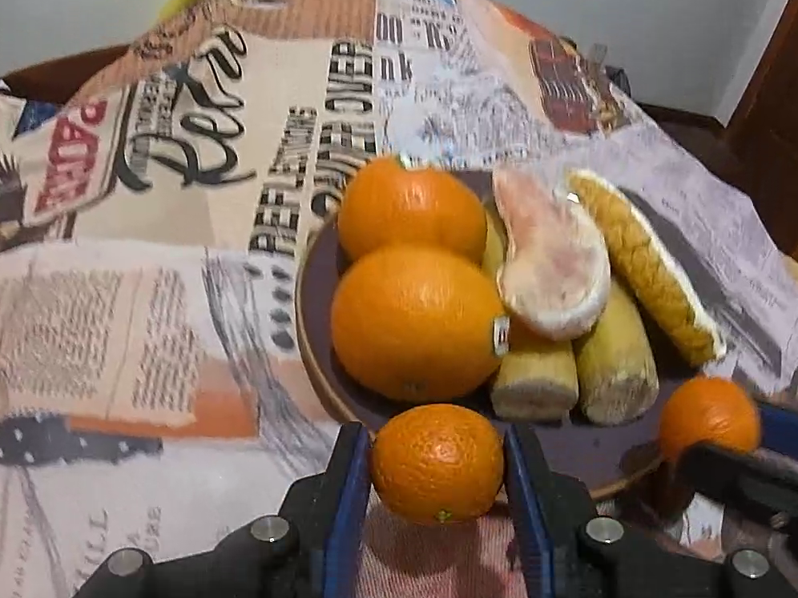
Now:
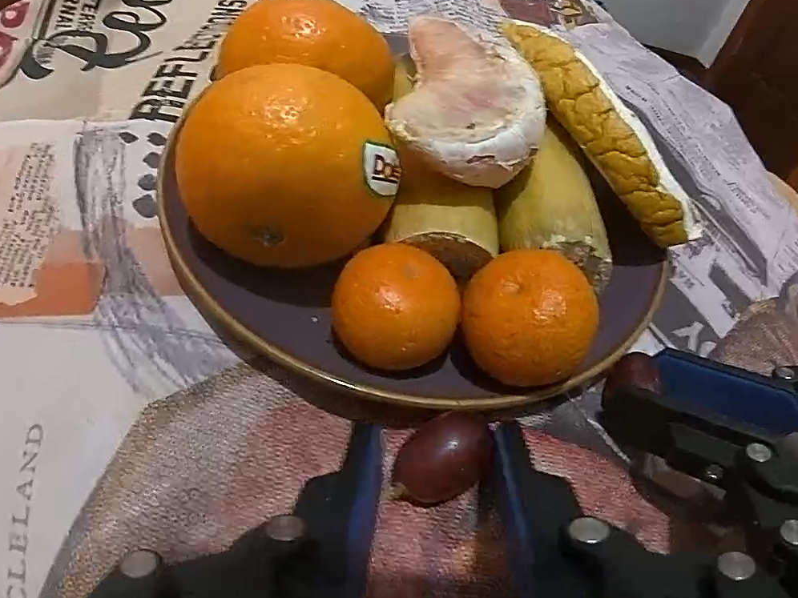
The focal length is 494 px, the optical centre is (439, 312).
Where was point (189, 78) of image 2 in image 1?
[294, 210]
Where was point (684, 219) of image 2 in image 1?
[713, 344]
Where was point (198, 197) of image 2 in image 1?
[359, 357]
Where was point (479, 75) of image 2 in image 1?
[560, 239]
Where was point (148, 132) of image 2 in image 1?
[270, 266]
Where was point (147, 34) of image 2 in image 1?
[230, 145]
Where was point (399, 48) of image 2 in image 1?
[480, 191]
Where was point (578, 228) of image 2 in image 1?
[636, 364]
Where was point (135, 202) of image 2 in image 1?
[273, 336]
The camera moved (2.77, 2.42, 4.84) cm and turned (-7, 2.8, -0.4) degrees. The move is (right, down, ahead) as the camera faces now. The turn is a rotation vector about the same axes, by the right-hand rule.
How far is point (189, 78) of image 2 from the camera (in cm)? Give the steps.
Match in image 1: (294, 210)
Lens distortion: too large to triangulate
Depth ≈ 19.1 cm
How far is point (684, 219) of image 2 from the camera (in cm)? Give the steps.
Match in image 1: (713, 344)
Lens distortion: too large to triangulate
Depth ≈ 16.2 cm
